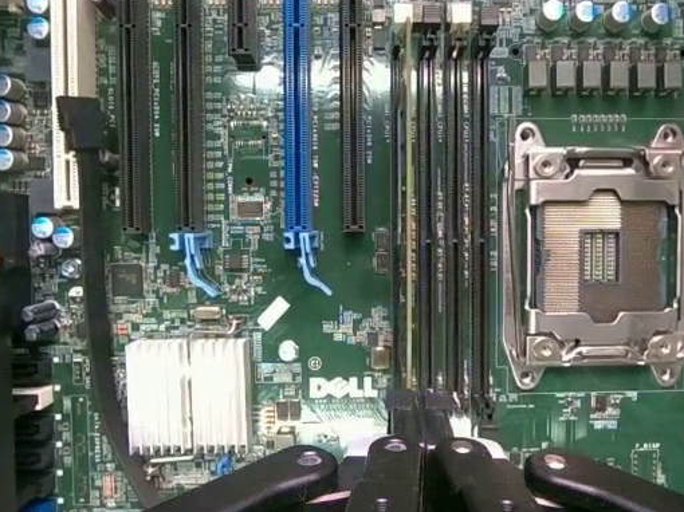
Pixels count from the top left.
what depth is the motherboard @ (255, 358) at
(in metres) Just the number.
=> 0.21
The spot @ (407, 212) from the point at (150, 34), distance? (in metres) Just the number.
=> 0.12
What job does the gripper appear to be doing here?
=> Inserting or removing a memory module
Less than 0.5 meters between the lens and the processor socket @ (598, 252)? (yes/no)
=> yes
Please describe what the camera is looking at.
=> The camera looks down on a green computer circuit board with expansion slots on the left, memory slots in the middle and a metal-framed processor socket on the right. A white finned heatsink sits at the lower left, and a black gripper reaches in from the bottom edge toward the memory slots.
For this image, determine the depth of the spot @ (407, 212). (in metres) Just the number.
=> 0.20
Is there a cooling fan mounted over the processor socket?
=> No, it is uncovered.
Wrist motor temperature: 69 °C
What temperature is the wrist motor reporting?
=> 69 °C
